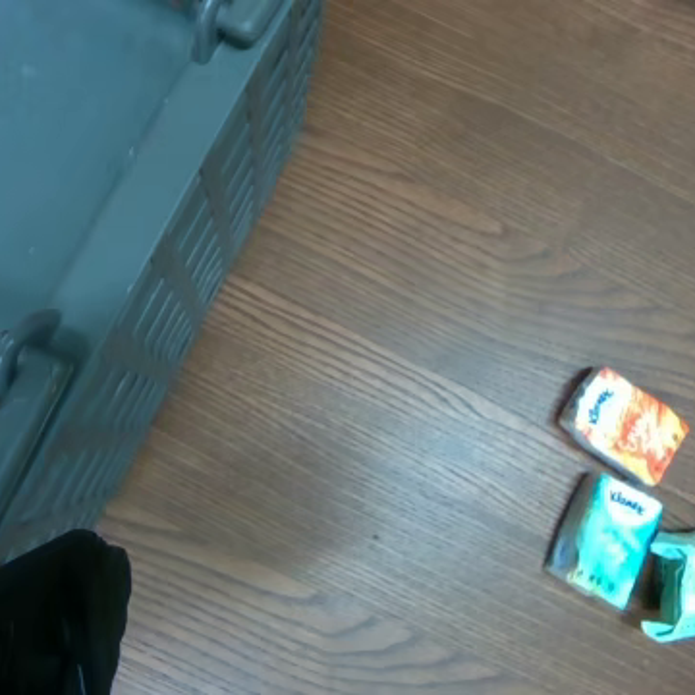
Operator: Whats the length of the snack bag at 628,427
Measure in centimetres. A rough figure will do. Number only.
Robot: 8
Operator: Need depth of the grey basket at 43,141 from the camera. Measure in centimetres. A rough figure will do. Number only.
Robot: 39
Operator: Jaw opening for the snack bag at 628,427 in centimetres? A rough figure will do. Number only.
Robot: 5
